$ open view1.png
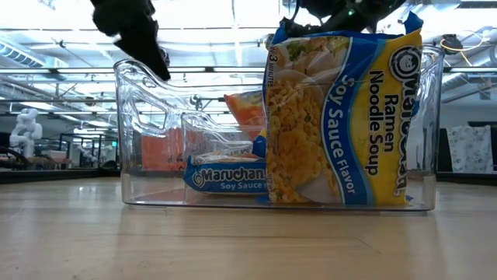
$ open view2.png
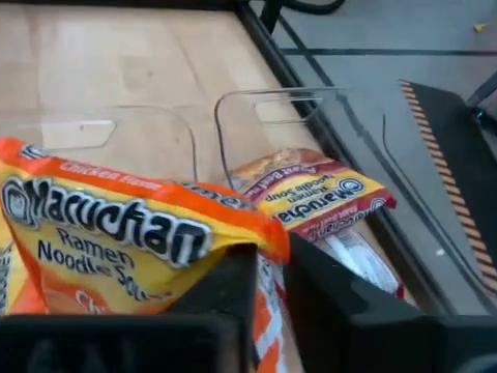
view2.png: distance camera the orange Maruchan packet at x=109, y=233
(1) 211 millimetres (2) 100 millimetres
(2) 100 millimetres
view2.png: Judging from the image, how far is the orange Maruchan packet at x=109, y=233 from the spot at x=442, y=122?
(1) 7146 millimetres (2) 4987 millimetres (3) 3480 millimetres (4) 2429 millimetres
(4) 2429 millimetres
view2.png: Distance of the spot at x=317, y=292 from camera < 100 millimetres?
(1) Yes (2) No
(1) Yes
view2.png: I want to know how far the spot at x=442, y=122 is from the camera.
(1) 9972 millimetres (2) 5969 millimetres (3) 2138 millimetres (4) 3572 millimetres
(3) 2138 millimetres
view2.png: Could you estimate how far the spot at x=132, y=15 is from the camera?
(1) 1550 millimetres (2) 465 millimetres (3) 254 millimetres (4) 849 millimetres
(2) 465 millimetres
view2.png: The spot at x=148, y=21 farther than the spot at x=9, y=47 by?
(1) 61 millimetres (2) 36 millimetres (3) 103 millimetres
(3) 103 millimetres
